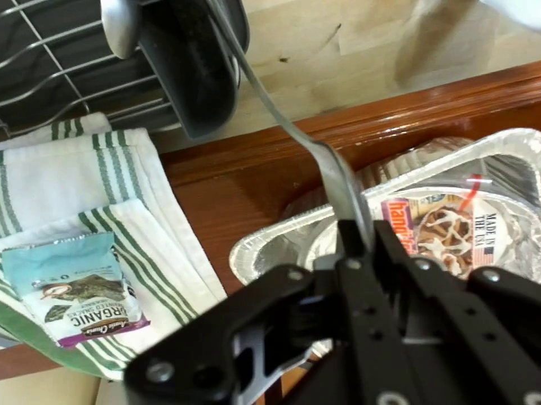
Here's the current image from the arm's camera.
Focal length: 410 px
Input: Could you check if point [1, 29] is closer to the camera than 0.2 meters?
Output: no
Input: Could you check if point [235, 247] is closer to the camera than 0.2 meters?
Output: no
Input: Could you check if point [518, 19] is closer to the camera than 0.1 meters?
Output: no
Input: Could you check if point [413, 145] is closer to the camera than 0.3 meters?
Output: no
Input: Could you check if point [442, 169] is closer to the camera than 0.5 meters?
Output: yes
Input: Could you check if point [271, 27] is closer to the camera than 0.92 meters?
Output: yes
